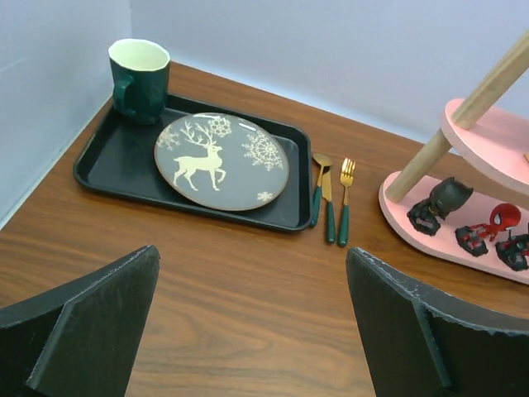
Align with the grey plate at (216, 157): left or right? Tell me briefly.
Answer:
Left, judging by the image.
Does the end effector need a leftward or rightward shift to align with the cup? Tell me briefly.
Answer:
left
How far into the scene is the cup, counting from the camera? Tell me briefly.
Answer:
Estimated at 0.465 m.
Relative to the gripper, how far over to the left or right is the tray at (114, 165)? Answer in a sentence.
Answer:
It comes to 0.219 m left.
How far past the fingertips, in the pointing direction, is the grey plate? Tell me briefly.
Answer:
The grey plate: 0.323 m.
